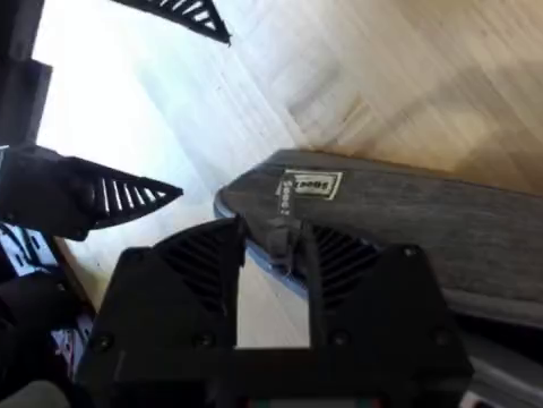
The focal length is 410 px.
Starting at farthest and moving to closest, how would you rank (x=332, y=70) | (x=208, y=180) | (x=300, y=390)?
(x=208, y=180)
(x=332, y=70)
(x=300, y=390)

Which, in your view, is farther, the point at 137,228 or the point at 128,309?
the point at 137,228

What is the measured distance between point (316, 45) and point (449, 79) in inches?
3.36

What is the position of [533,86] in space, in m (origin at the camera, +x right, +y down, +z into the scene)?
(0.139, -0.062, 0.220)

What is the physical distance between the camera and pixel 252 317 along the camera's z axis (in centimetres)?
32.8

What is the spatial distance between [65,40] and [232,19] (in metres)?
0.178

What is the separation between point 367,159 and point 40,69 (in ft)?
0.657

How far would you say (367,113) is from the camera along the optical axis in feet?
0.855

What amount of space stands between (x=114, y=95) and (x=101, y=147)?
0.165 ft

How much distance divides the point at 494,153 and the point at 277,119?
0.137m

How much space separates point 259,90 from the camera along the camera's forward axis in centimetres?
29.1

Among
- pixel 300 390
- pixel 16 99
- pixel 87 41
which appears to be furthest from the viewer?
pixel 87 41

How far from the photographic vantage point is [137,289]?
129mm

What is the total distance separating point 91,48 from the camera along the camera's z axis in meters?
0.357

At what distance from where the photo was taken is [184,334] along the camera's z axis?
0.113 metres

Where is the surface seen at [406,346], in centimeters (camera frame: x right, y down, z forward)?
(3.6, 3.8, 11.1)

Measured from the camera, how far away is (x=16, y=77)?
213 mm

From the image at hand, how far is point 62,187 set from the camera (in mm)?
234

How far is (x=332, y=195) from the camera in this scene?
0.747ft

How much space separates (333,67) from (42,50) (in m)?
0.289

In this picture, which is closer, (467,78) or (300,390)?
(300,390)

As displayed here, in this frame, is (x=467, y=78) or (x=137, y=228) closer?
(x=467, y=78)

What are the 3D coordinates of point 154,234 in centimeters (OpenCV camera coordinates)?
(-10.3, 2.6, 36.2)
